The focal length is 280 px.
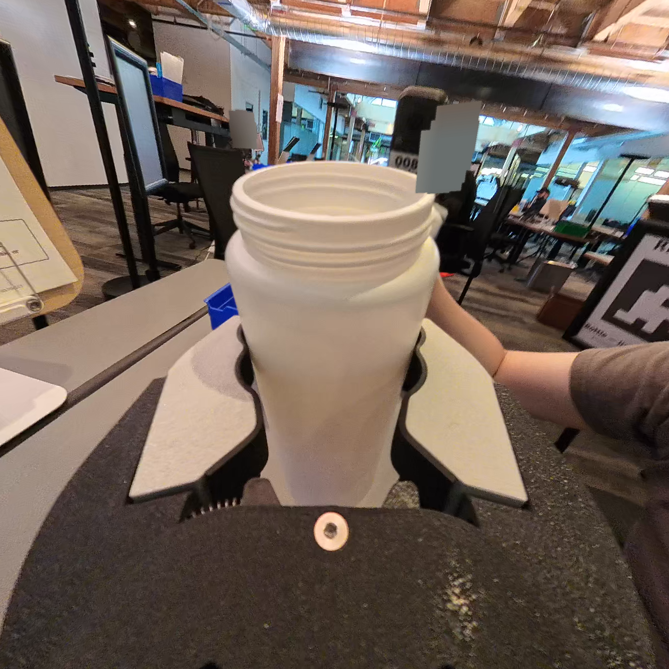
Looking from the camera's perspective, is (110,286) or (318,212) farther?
(110,286)

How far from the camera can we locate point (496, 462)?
66 mm

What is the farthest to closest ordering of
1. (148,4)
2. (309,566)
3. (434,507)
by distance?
(148,4) → (434,507) → (309,566)

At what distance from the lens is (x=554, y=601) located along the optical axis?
0.043 metres

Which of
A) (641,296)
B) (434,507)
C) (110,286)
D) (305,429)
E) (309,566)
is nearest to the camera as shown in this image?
(309,566)

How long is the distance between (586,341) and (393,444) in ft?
2.925

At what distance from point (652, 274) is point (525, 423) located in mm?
812

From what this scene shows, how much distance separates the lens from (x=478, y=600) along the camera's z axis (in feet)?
0.138

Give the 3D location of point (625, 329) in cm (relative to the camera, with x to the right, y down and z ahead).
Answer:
(66.2, -1.2, 63.9)

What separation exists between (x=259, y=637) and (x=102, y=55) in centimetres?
667.3

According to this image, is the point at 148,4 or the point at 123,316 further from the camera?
the point at 148,4

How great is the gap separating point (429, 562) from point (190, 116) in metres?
2.983

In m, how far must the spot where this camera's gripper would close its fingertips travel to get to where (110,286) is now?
2.252

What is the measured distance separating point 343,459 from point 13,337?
205.9cm

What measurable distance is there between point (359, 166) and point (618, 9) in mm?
6406

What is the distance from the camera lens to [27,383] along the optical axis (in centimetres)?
35.2

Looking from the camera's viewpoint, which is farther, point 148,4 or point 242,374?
point 148,4

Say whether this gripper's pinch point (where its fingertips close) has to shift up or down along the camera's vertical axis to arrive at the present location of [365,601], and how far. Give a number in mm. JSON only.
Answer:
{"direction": "down", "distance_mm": 48}

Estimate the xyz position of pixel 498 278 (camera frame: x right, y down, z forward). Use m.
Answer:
(2.336, -0.795, 3.991)

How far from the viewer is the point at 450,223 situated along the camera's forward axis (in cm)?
205.5

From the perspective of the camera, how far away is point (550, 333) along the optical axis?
2.652 m

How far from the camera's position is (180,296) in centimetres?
61.6

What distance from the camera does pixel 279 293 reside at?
0.075 m

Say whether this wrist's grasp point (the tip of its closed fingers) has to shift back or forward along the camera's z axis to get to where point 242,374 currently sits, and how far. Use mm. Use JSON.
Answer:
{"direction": "back", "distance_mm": 48}

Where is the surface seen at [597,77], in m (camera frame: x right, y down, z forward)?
(3.920, -3.832, 4.180)

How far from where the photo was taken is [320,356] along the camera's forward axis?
87 millimetres

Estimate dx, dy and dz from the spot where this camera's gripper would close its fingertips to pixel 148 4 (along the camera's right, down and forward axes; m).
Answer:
(-3.200, -5.677, 4.689)
